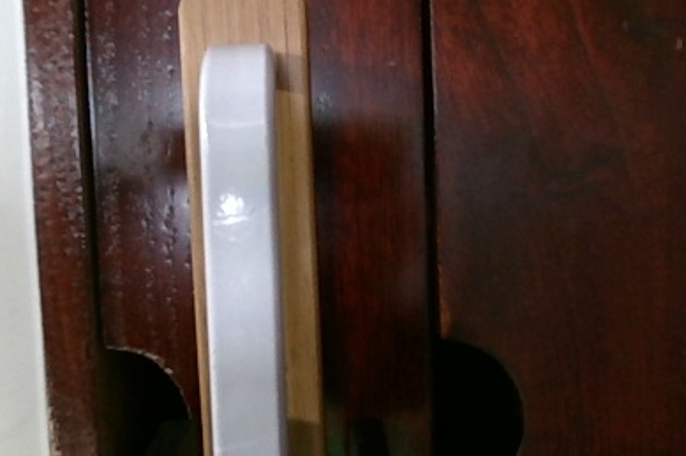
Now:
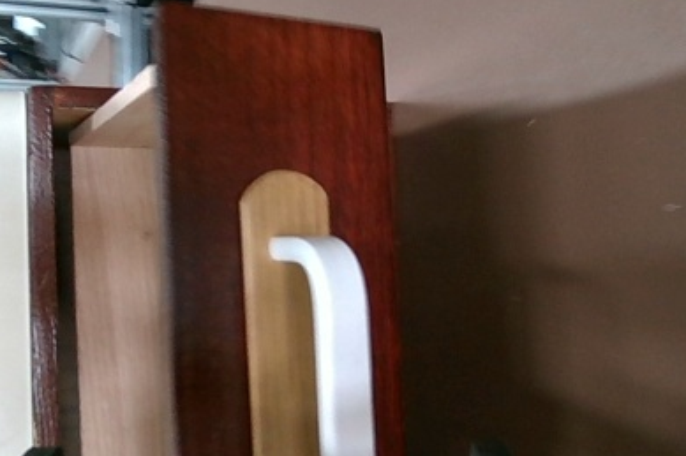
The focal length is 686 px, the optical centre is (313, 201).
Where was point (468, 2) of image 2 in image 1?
out of view
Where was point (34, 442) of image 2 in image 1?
[48, 450]
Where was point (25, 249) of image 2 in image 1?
[19, 60]
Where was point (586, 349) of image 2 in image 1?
out of view
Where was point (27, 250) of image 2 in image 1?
[22, 64]
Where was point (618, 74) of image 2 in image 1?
out of view
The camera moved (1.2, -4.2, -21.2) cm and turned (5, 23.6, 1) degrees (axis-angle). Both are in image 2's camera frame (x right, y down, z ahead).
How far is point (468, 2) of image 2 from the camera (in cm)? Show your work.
Match in image 1: out of view, so can't triangulate
Depth ≈ 33.6 cm
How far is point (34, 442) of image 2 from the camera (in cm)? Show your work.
Match in image 1: (48, 450)
Lens distortion: small
With the camera's turn undone = (48, 450) rotated by (-5, -23.6, -1) degrees = (-384, 624)
Shift in x = -384 - 34 = -418 px
Pixels from centre = -384 - 313 = -697 px
Depth = (focal length * move right - pixels from centre * move ahead) / shift = (686 * 1.2 - (-697) * (-21.2)) / (-418) = (823.2 - 14776.4) / (-418) = -13953.2 / (-418) = 33.4 cm
